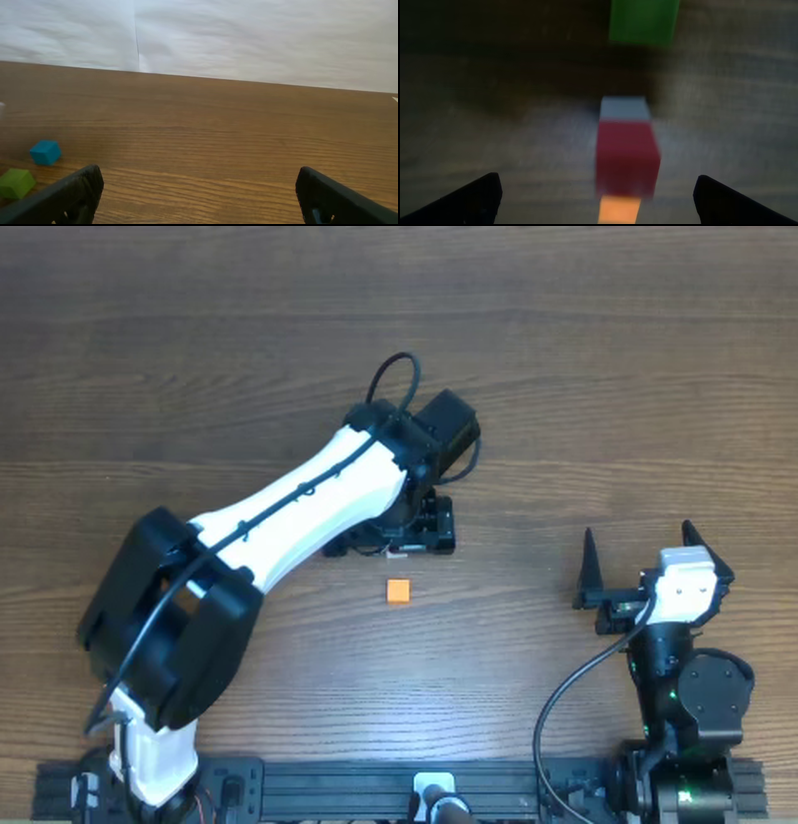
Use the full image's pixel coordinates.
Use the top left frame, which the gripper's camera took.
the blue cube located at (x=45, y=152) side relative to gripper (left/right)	Left
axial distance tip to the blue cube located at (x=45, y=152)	163 mm
